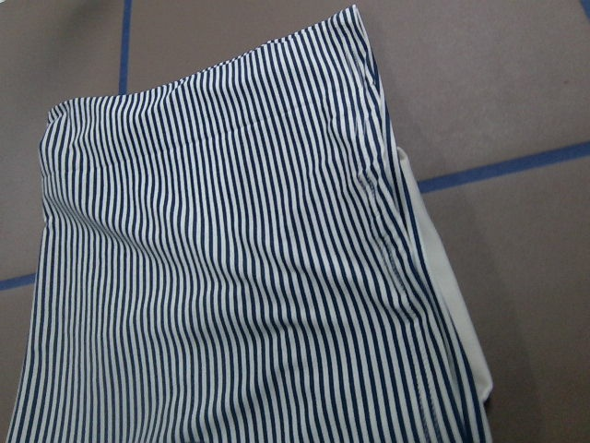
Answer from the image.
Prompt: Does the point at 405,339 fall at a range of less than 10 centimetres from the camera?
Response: no

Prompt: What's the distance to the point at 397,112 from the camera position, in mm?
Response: about 322 millimetres

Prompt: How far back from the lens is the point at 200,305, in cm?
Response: about 30.8 centimetres

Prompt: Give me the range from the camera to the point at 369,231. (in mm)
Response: about 284 millimetres

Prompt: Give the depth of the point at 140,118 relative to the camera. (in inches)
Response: about 14.7 inches

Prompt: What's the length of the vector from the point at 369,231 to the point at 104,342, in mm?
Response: about 221 millimetres

